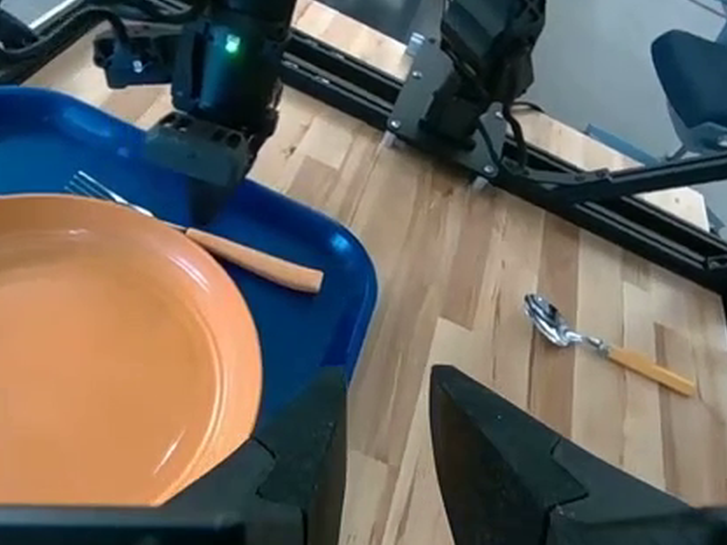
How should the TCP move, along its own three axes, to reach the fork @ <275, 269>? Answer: 6.5 cm left, 7.7 cm down, 32.8 cm forward
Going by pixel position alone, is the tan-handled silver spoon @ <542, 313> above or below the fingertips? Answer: above
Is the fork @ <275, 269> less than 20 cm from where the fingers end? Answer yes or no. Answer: no
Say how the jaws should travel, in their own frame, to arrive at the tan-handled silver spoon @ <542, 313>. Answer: 17.0 cm right, 13.5 cm down, 38.2 cm forward
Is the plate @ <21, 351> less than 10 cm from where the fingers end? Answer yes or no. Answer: no
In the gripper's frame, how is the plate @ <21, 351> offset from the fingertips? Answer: 21.3 cm left, 9.8 cm down, 22.2 cm forward
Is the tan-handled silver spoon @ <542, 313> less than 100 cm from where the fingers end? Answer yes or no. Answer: yes
